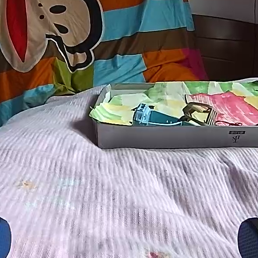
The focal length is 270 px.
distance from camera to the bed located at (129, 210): 8in
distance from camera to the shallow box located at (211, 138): 13in
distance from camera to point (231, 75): 69in
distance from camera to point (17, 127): 12in
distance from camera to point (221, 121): 18in
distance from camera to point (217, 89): 22in
